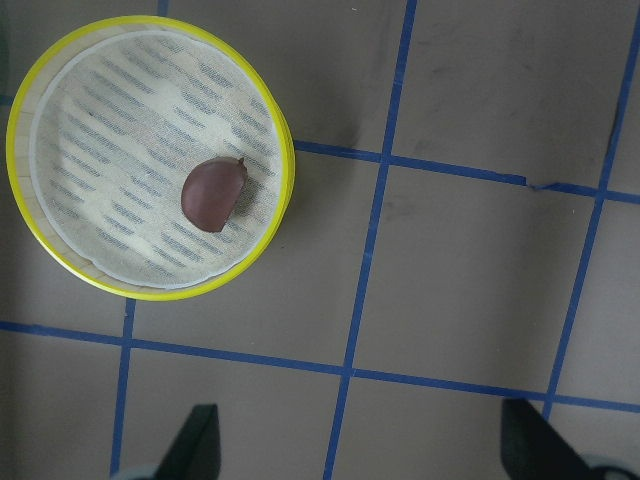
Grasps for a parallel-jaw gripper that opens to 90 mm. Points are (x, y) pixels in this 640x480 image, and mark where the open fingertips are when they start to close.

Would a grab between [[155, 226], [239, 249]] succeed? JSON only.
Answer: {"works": false, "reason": "misses"}

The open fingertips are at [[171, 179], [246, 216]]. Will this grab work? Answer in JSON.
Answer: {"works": true}

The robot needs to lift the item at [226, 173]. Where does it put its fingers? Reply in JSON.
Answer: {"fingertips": [[176, 173], [247, 208]]}

